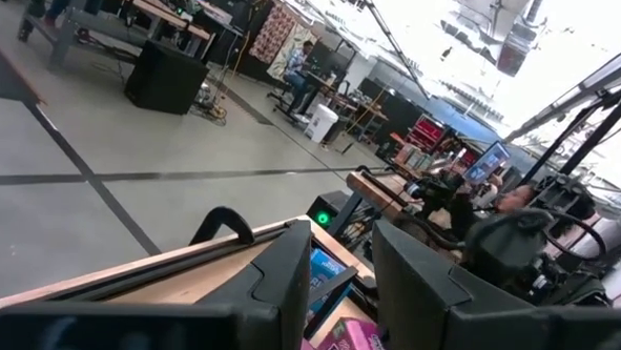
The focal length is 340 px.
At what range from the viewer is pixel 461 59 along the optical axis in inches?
185.61

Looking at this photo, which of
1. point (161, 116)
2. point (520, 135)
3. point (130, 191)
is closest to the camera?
point (130, 191)

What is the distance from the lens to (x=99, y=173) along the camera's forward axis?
2.13m

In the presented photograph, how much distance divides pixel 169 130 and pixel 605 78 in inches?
144.59

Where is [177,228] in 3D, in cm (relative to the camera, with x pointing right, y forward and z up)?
(-82.2, 209.8, -33.1)

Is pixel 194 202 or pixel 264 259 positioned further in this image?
pixel 194 202

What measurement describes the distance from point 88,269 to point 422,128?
460.7 centimetres

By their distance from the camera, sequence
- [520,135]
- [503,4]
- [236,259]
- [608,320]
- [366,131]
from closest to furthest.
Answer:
[608,320] → [236,259] → [503,4] → [520,135] → [366,131]

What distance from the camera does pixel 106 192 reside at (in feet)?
6.63

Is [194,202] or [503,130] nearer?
[194,202]

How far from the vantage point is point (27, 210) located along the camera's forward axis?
159.9cm

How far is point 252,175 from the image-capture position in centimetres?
348.2

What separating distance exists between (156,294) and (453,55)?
16.993ft

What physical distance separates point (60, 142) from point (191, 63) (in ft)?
5.36

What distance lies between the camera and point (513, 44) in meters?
3.91

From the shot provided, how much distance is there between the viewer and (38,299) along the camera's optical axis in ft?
1.13

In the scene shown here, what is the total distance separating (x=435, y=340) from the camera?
0.06m

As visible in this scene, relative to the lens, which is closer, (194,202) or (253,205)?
(194,202)

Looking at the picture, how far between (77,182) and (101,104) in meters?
1.32

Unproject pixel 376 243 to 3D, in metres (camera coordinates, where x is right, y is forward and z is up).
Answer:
(0.019, 0.099, -0.020)

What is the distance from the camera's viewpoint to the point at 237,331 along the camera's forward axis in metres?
0.04

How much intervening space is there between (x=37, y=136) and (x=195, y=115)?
2070 millimetres

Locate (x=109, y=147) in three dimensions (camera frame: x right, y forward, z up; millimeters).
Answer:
(-1451, 2465, 197)
